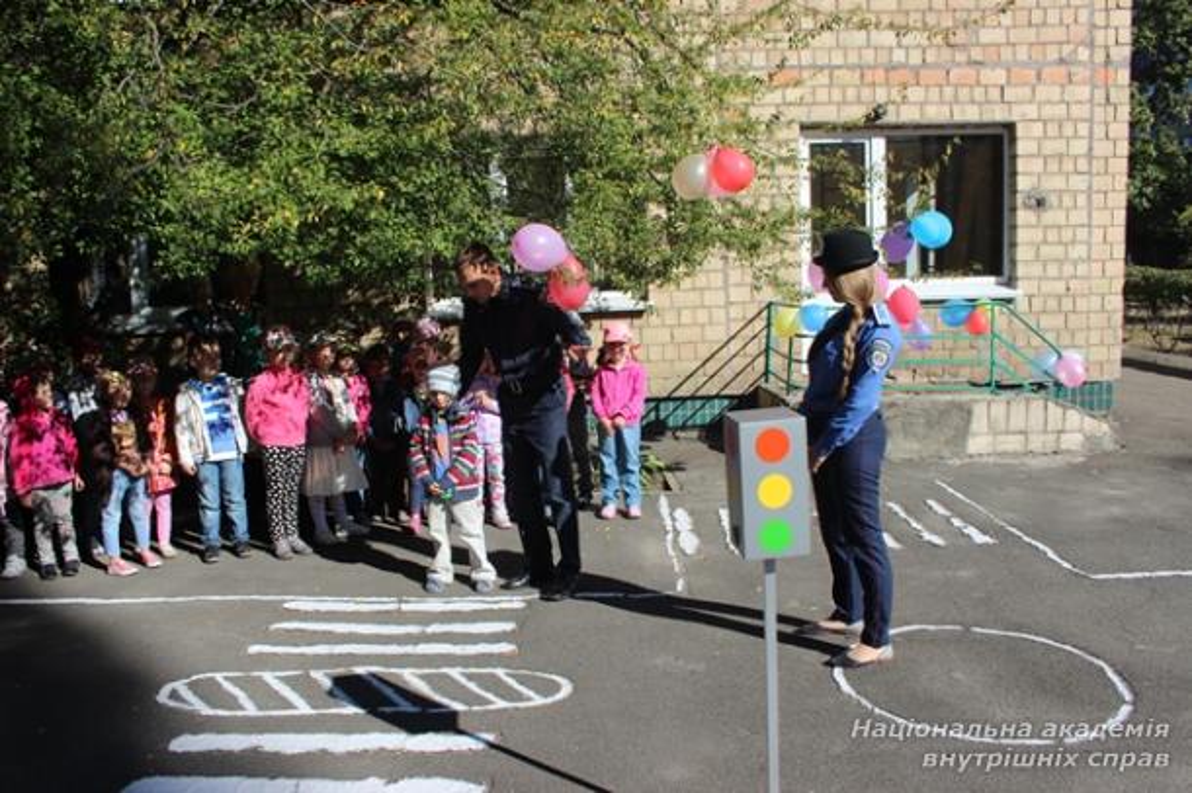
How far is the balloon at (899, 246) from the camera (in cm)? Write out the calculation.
Edges: (897, 223), (897, 264)
True size ≈ 31.7 cm
Apparent size = 264 − 223 = 41 px
Focal length ≈ 1130 px
Depth = focal length × true size / apparent size = 1130 × 31.7 / 41 = 873.7 cm
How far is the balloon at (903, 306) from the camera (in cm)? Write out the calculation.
Edges: (893, 289), (916, 320)
True size ≈ 29.4 cm
Apparent size = √((916 − 893)² + (320 − 289)²) = 39 px
Depth = focal length × true size / apparent size = 1130 × 29.4 / 39 = 851.8 cm
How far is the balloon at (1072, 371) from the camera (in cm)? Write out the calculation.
Edges: (1070, 349), (1070, 388)
True size ≈ 33.1 cm
Apparent size = 388 − 349 = 39 px
Depth = focal length × true size / apparent size = 1130 × 33.1 / 39 = 959.1 cm
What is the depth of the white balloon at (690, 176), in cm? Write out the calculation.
Edges: (691, 153), (691, 200)
True size ≈ 27.6 cm
Apparent size = 200 − 153 = 47 px
Depth = focal length × true size / apparent size = 1130 × 27.6 / 47 = 663.6 cm
